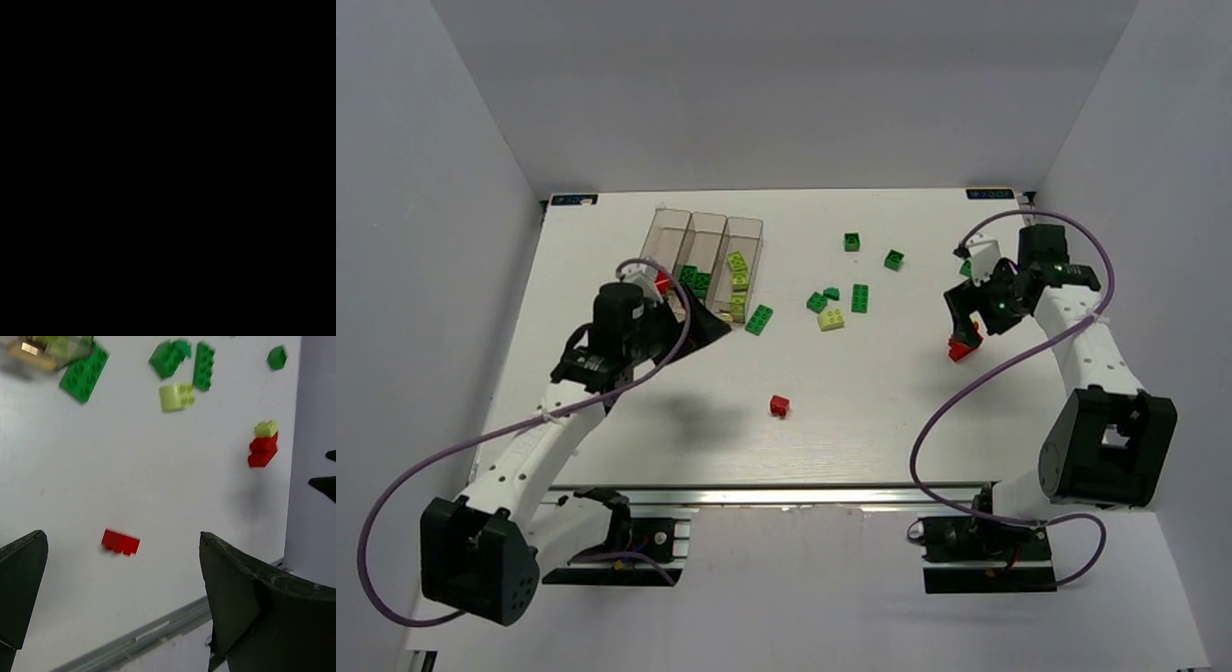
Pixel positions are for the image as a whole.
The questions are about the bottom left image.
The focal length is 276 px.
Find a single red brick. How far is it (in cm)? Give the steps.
Location: (121, 542)
Opposite edges: (102, 538), (137, 548)
Span in pixels = √((137 − 102)² + (548 − 538)²) = 36 px
Actual span ≈ 4.5 cm
Distance = focal length × actual span / span in pixels = 276 × 4.5 / 36 = 34.5 cm
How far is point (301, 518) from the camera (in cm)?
73.2
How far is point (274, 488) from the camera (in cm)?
63.7
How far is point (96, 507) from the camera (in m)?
0.325
